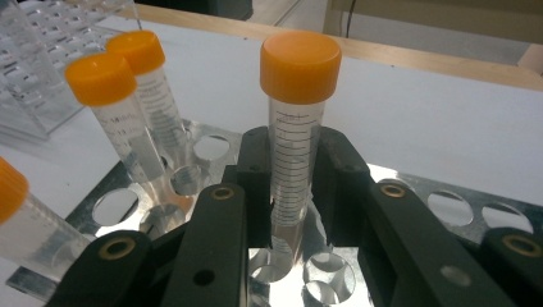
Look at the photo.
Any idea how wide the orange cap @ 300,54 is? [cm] 1.9 cm
